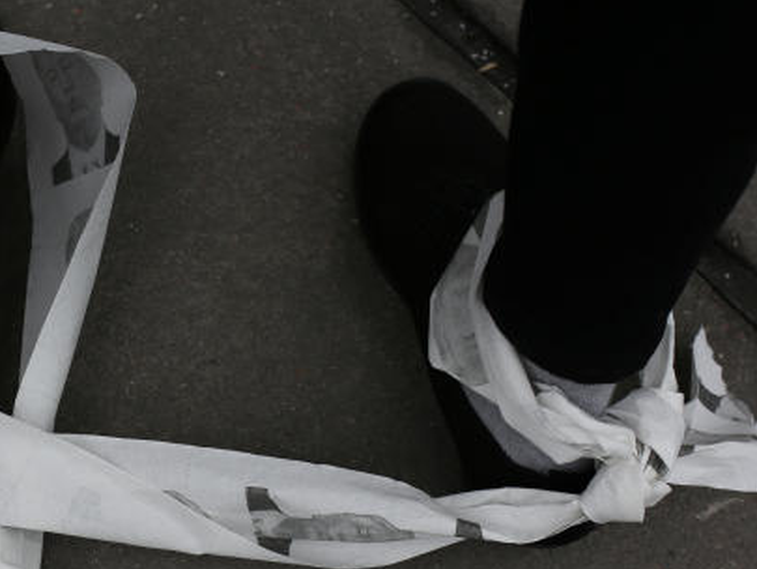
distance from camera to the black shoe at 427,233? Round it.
89 cm
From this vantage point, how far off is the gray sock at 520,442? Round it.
83 cm
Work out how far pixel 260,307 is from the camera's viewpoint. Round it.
92 cm
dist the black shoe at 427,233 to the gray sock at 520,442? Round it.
13 cm
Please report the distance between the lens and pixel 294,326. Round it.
92 cm
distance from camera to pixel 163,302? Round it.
92 cm
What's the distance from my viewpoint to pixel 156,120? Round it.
94 cm
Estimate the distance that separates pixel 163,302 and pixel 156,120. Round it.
11 cm
